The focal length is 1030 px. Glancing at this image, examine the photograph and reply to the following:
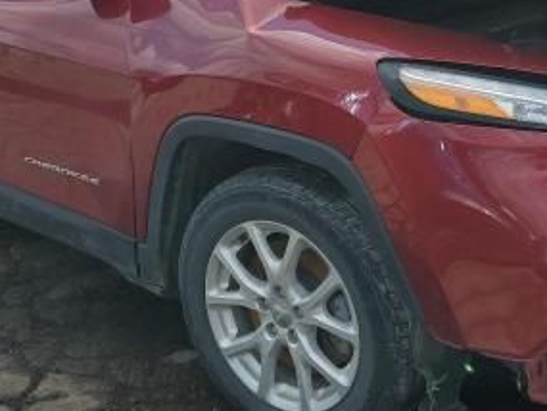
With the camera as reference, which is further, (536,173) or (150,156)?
(150,156)

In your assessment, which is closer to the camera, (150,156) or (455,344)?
(455,344)

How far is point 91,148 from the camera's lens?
10.3 ft

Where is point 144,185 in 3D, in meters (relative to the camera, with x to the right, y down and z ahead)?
(-0.37, -0.06, 2.99)

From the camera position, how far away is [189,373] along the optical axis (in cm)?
331

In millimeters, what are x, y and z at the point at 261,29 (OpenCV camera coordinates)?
(-29, -449, 2615)

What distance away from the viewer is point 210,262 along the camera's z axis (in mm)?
2878

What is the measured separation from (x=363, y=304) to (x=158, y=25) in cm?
97

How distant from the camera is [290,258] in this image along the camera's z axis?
269 cm

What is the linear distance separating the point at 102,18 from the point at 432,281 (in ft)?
4.23

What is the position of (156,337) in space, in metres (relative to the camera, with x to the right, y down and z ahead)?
(-0.40, 0.44, 3.57)

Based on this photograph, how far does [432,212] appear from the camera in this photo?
2.32 m

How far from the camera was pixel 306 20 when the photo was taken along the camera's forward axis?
2.60 m

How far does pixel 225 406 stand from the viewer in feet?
10.1

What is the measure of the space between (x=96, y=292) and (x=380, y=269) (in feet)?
5.66

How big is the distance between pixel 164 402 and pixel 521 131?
1.42 meters

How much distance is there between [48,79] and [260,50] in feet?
2.90

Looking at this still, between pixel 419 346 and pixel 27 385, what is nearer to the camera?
pixel 419 346

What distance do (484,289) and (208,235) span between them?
0.83m

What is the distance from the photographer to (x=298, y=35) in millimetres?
2558

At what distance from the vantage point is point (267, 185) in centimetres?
266
